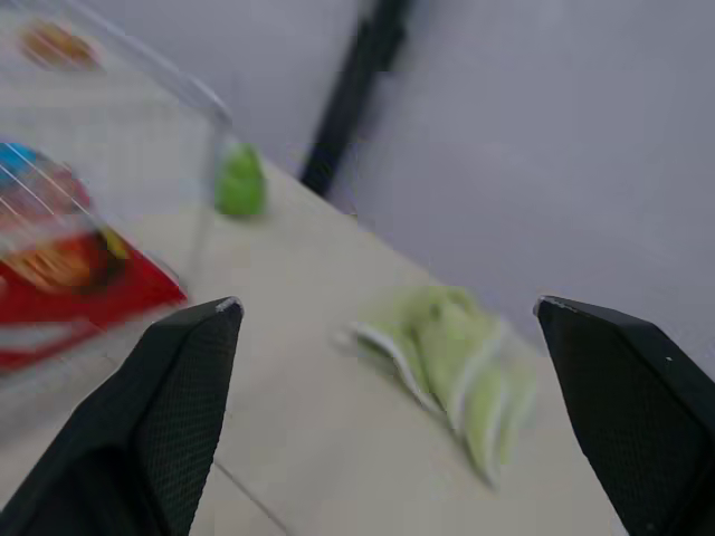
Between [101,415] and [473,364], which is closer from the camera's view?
[101,415]

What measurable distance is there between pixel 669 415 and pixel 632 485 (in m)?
0.016

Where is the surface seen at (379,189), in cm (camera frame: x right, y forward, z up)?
(3.6, 75.8, 13.9)

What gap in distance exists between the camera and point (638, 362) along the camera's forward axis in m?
0.068

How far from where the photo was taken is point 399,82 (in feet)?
2.280

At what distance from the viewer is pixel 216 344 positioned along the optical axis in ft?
0.277

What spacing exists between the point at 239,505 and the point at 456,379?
19.0 cm

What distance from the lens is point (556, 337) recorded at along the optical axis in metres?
0.095

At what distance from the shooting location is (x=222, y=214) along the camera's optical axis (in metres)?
0.434

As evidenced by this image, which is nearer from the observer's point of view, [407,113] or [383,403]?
[383,403]

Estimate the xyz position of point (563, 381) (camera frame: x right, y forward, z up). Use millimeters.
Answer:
(44, 92, -24)

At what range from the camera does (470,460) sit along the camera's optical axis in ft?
1.127

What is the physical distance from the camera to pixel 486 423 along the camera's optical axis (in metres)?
0.340

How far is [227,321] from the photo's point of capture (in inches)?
3.58

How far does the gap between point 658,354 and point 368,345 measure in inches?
12.83

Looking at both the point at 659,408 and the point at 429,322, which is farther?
the point at 429,322

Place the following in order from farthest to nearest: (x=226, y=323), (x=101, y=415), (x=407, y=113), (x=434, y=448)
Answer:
(x=407, y=113) > (x=434, y=448) > (x=226, y=323) > (x=101, y=415)

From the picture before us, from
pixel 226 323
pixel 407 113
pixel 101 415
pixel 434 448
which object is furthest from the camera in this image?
pixel 407 113

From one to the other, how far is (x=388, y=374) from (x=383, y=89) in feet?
1.668

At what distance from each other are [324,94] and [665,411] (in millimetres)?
765

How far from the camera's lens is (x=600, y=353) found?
0.077 m

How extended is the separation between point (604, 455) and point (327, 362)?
300mm

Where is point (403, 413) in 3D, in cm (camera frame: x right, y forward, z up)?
(3.7, 35.7, -11.8)
